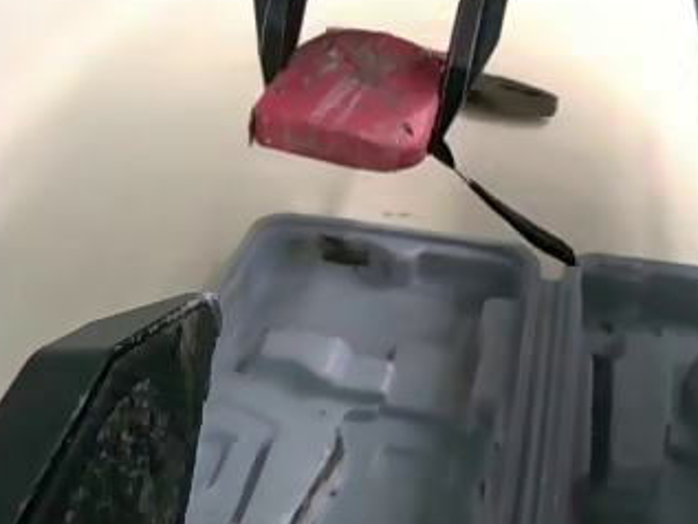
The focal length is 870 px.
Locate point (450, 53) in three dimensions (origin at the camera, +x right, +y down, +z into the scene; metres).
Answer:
(0.034, -0.070, 0.286)

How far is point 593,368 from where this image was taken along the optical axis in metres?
0.286

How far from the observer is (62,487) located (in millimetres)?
65

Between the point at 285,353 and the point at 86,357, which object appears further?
the point at 285,353

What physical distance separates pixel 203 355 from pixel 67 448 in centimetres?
3.7

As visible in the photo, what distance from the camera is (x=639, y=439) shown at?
0.259m

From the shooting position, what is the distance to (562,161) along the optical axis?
1.356ft

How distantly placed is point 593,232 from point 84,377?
320 mm

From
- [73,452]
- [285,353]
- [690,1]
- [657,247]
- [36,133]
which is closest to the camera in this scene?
[73,452]

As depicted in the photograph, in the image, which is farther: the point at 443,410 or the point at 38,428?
the point at 443,410

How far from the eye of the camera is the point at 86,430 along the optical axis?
69 mm

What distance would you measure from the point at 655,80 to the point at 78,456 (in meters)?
0.471

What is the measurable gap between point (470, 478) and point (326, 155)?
10.9 cm

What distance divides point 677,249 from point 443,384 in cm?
13.4

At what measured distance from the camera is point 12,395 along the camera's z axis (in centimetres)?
7.4

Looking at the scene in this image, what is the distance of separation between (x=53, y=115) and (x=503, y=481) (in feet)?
1.064

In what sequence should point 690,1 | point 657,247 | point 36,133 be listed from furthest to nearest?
point 690,1, point 36,133, point 657,247

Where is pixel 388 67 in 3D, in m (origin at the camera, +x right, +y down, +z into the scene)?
(0.014, -0.066, 0.294)

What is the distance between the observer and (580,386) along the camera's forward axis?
0.277 meters

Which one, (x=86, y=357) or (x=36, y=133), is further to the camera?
(x=36, y=133)

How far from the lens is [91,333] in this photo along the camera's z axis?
0.279 ft

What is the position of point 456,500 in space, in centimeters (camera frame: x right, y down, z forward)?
(3.2, 7.0, 25.3)

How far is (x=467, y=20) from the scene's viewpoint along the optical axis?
281 millimetres
